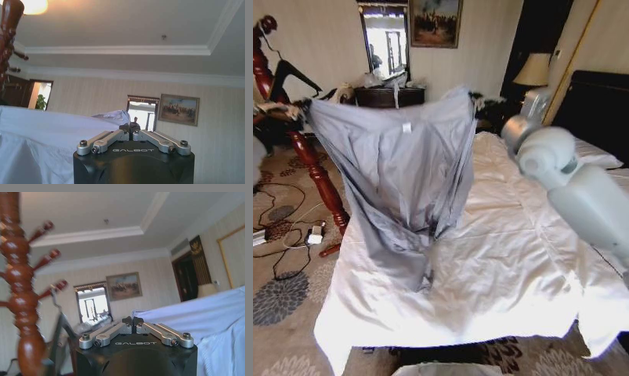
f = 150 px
What distance separates the spot at <172, 211> from the camera in cm? Use a full sentence.
The spot at <172, 211> lies at roughly 231 cm from the camera.
What distance separates the spot at <197, 252> from the camera in cm? Use a full sentence.
The spot at <197, 252> lies at roughly 296 cm from the camera.
What distance separates the spot at <121, 226> from the camera in cm? Use a full sentence.
The spot at <121, 226> lies at roughly 274 cm from the camera.
What distance separates the spot at <61, 218> from the camera in cm? Use a full sentence.
The spot at <61, 218> lies at roughly 215 cm from the camera.
What distance separates the spot at <186, 265> from the camera in cm? Use a full sentence.
The spot at <186, 265> lies at roughly 388 cm from the camera.
What distance separates the spot at <151, 214> from the camera in cm? Use a full sentence.
The spot at <151, 214> lies at roughly 239 cm from the camera.
Could you tell me how far apart the spot at <61, 218> and the spot at <186, 265> really are in cm? Use a full sentence.
distance from the spot at <61, 218> to the spot at <186, 265> is roughly 309 cm
Find the depth of the spot at <159, 279>. Measure in cm. Use a full sentence.
The spot at <159, 279> lies at roughly 390 cm from the camera.
